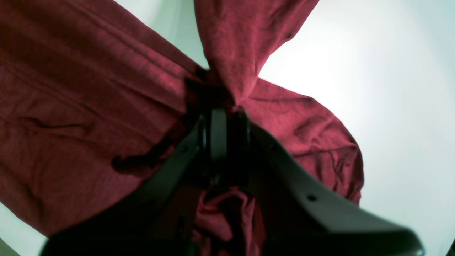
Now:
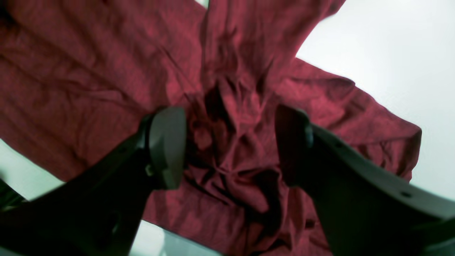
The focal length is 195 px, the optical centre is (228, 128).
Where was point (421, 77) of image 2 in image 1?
[362, 106]
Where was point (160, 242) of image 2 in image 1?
out of view
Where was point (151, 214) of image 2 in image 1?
hidden
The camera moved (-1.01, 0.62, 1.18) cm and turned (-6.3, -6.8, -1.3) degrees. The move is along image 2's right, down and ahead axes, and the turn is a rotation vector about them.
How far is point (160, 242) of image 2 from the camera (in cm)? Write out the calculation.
Match in image 1: out of view, so can't triangulate
Estimated depth ≈ 19.8 cm
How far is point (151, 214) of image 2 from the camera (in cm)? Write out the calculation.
Match in image 1: hidden, so can't triangulate
Estimated depth ≈ 19.0 cm
